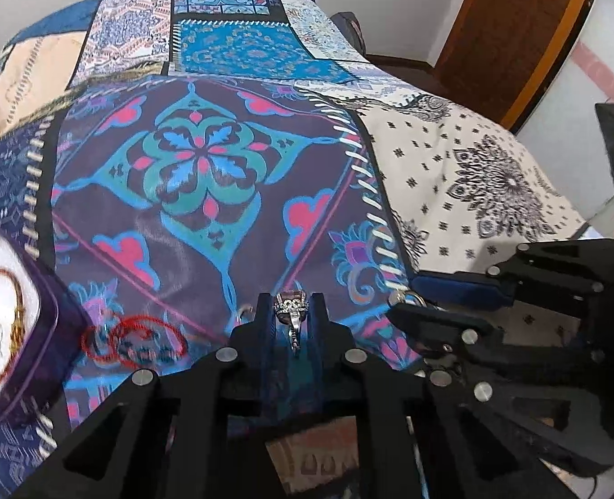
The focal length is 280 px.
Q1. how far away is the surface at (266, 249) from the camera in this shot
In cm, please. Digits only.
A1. 13.1

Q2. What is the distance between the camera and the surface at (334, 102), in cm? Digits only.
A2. 19.1

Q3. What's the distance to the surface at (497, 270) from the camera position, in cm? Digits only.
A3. 12.0

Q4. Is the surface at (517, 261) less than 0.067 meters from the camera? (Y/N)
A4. N

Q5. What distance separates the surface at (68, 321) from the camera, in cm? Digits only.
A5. 8.0

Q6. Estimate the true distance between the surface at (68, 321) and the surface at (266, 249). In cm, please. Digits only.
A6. 9.9

